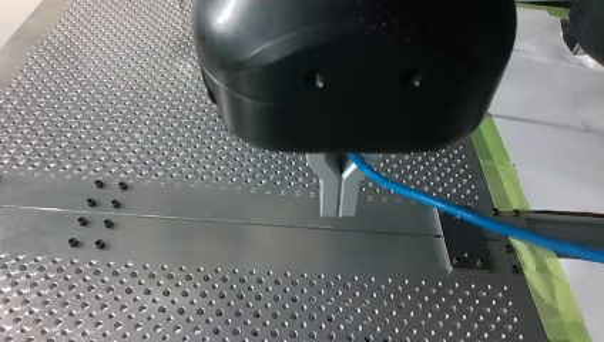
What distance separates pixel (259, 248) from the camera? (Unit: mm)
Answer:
around 522 mm
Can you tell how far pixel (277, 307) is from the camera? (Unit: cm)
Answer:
around 47.4 cm
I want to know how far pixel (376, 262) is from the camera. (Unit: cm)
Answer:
around 52.4 cm
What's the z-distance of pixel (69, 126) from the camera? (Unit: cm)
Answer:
around 62.8 cm
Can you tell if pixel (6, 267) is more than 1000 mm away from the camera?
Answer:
no
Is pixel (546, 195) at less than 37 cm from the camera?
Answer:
no
